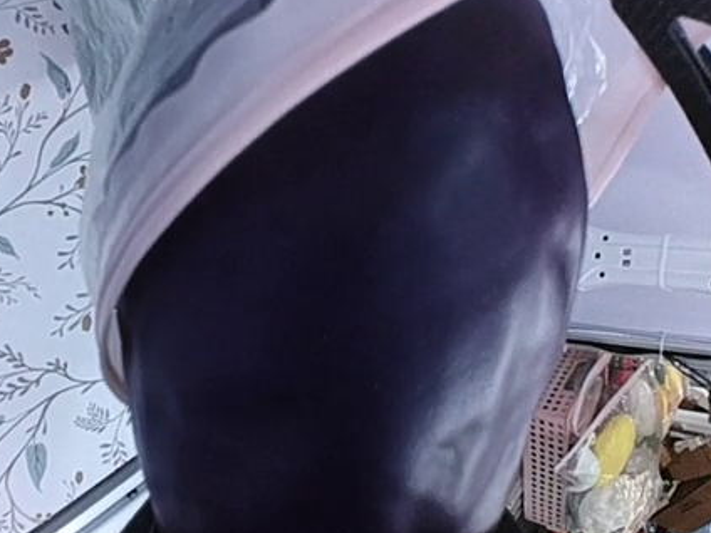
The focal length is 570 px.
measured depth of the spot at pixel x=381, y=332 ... 5.9 cm.
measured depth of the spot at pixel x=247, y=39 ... 6.0 cm.
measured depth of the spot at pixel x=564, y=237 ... 6.6 cm.
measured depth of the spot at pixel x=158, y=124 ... 6.2 cm.
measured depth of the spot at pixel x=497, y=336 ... 6.2 cm.
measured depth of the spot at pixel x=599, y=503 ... 78.6 cm.
